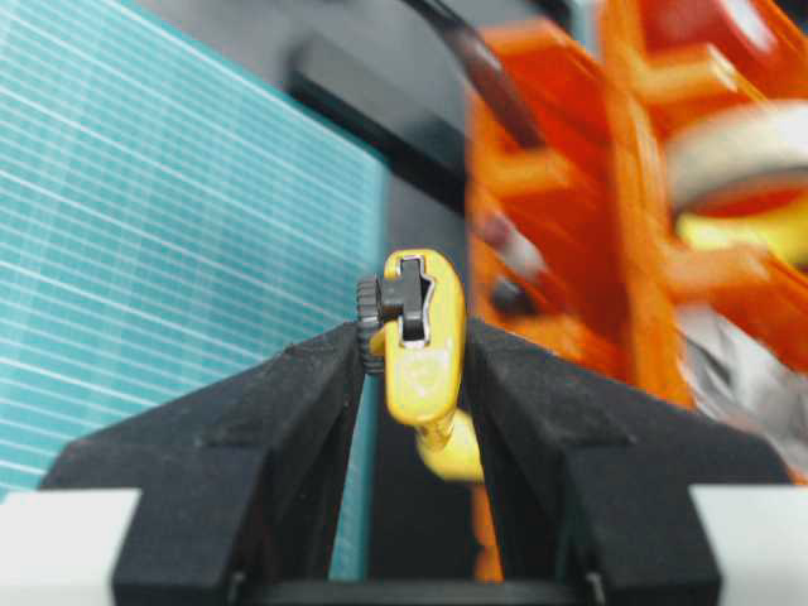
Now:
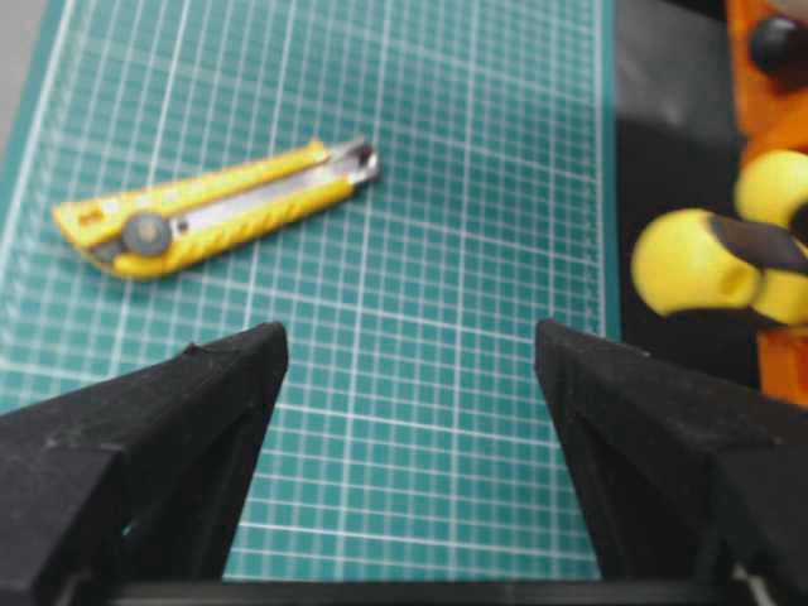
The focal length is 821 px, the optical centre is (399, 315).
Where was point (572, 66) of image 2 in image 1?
[347, 231]
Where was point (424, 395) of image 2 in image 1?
hidden
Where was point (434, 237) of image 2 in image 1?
[235, 357]
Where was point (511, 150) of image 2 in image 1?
[298, 293]
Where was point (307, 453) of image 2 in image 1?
hidden
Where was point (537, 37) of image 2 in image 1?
[324, 204]
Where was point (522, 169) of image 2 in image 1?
[304, 310]
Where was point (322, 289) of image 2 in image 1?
[146, 392]
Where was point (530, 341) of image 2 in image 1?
hidden
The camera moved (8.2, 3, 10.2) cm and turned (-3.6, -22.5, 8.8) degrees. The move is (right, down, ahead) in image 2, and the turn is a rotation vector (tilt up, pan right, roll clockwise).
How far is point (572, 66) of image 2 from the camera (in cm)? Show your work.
Same point in image 1: (347, 231)
Lens distortion: small
With the camera's turn undone = (347, 231) rotated by (3.6, 22.5, -8.8) degrees = (662, 156)
Disparity in x = 662 - 572 = 90 px
Pixels from centre = 662 - 399 = 263 px
Depth = (focal length * move right - pixels from centre * move ahead) / disparity = (821 * 8.2 - 263 * 10.2) / 90 = (6732.2 - 2682.6) / 90 = 4049.6 / 90 = 45.0 cm
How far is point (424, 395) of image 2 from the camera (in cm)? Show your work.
Same point in image 1: hidden, so can't triangulate
Estimated depth ~ 36.0 cm
